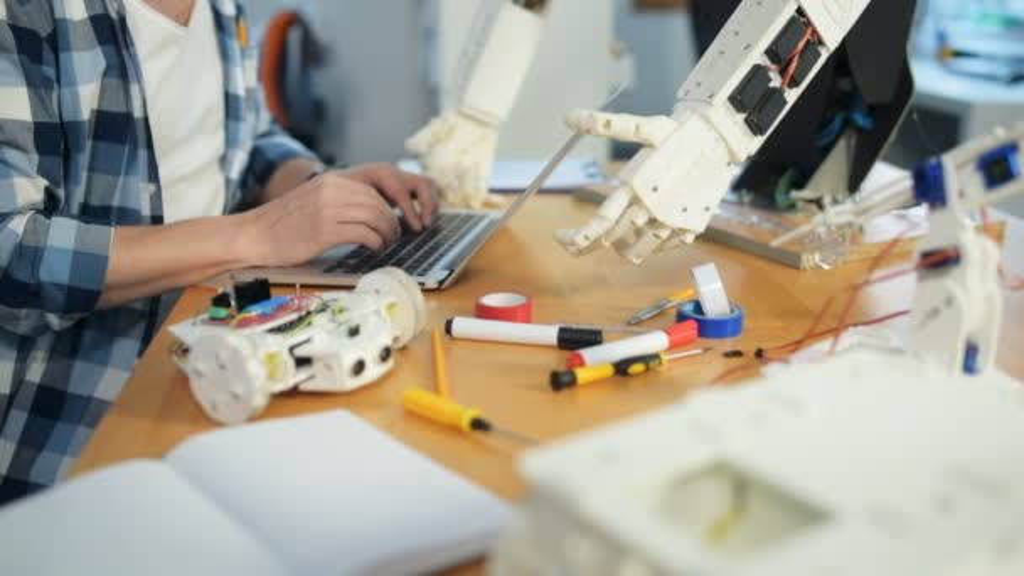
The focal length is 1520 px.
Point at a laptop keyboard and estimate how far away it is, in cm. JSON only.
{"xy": [411, 248], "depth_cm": 150.0}
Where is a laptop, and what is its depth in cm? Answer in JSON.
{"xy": [415, 250], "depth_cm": 149.2}
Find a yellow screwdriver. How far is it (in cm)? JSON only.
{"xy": [617, 369], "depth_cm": 116.3}
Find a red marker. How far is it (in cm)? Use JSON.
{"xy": [637, 346], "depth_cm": 119.0}
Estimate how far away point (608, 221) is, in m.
1.252
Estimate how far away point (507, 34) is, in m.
1.587
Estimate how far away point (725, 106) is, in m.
1.272
